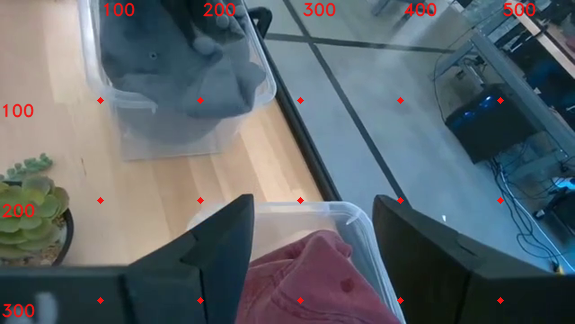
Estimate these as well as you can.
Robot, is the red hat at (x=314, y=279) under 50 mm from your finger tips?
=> No
